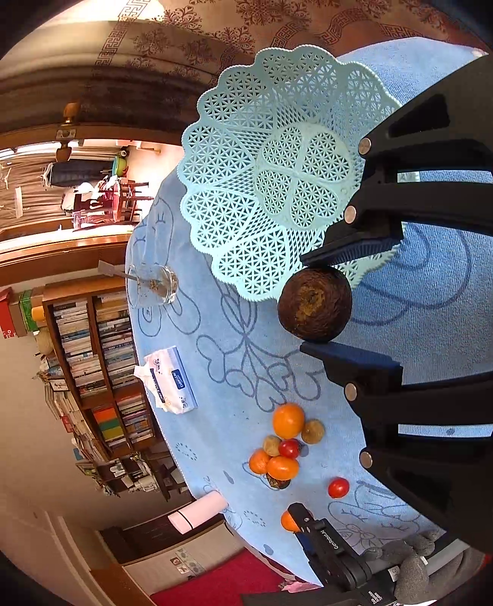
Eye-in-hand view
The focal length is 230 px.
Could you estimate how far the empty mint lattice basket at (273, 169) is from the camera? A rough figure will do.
Roughly 19cm from the viewpoint.

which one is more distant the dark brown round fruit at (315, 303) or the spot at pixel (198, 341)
The spot at pixel (198, 341) is further.

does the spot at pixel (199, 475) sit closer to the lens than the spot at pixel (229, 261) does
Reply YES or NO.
NO.

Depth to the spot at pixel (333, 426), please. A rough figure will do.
I'd say 21cm.

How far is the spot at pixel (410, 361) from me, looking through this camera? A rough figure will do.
Looks like 15cm.

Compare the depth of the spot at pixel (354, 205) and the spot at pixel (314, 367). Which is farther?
The spot at pixel (314, 367) is farther.

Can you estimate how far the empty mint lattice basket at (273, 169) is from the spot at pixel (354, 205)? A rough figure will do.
I'd say 15cm.

